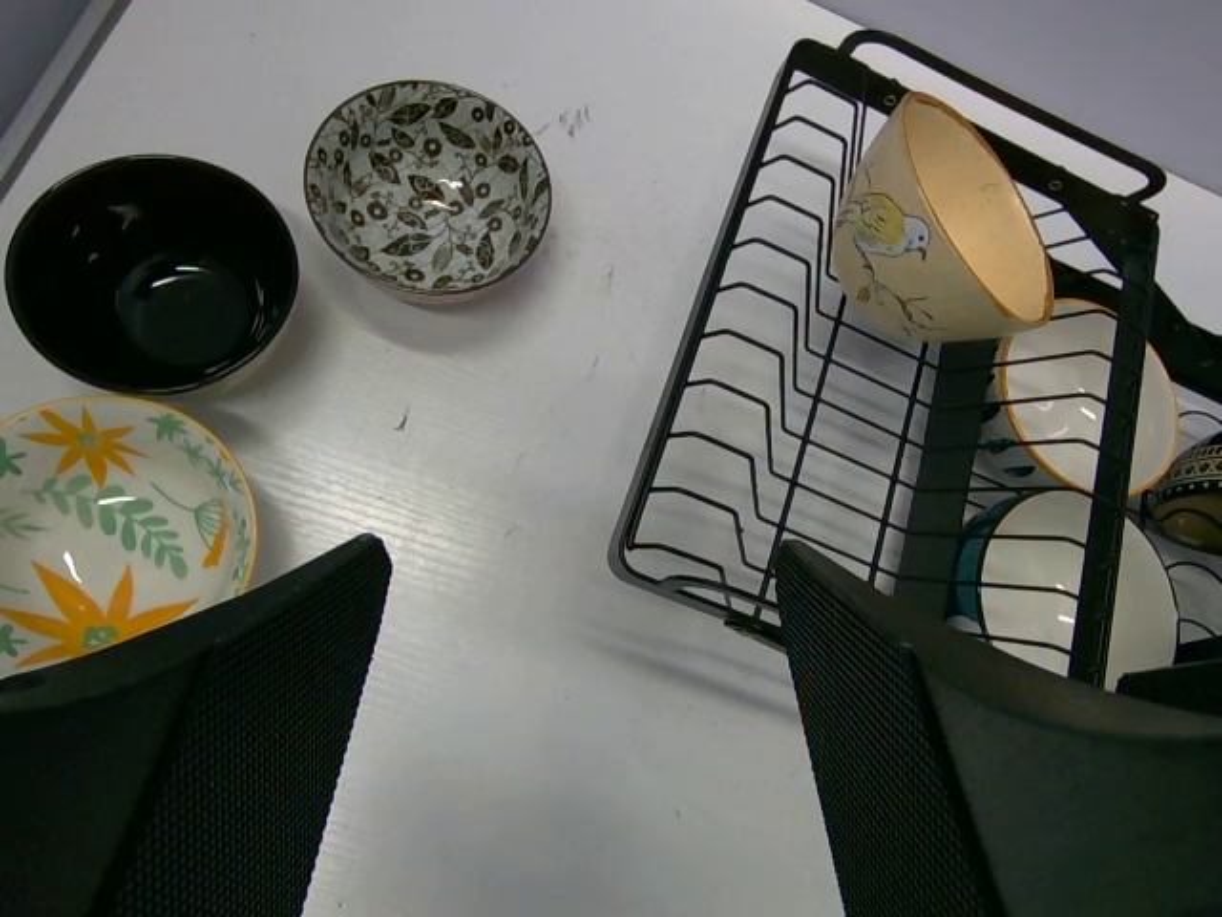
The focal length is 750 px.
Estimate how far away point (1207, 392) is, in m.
0.500
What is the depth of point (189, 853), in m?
0.082
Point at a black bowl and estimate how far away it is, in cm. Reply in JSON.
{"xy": [149, 272], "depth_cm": 35.5}
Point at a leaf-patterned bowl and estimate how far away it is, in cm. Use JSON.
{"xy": [426, 180], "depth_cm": 40.6}
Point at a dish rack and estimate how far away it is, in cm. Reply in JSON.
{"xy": [812, 428], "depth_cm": 44.1}
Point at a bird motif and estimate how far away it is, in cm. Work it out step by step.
Position in the image: (884, 230)
Edge pixels: (882, 255), (884, 194)
Size in the image = √((884 - 882)² + (255 - 194)²) = 61 px
Real size ≈ 2.4 cm
Depth = focal length · real size / size in the image = 750 · 2.4 / 61 = 29.5 cm
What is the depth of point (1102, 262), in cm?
42.5
